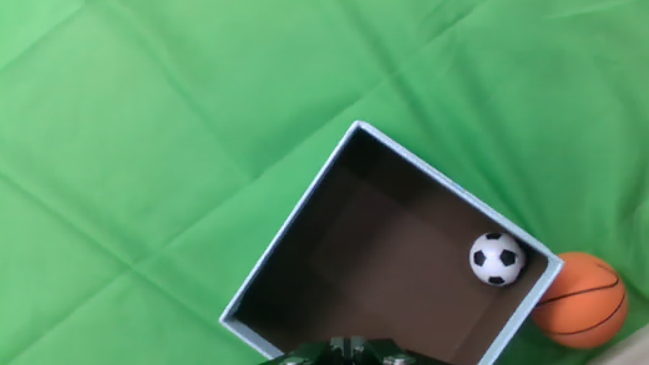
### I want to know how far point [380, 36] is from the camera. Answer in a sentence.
Along the camera's viewing axis, point [380, 36] is 39.8 cm out.

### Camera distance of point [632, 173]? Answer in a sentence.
Point [632, 173] is at a depth of 37.1 cm.

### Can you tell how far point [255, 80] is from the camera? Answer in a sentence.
Point [255, 80] lies at roughly 41.2 cm from the camera.

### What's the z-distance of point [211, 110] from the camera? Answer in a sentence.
Point [211, 110] sits 41.7 cm from the camera.

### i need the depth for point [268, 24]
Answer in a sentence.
From the viewpoint of this photo, point [268, 24] is 41.0 cm away.

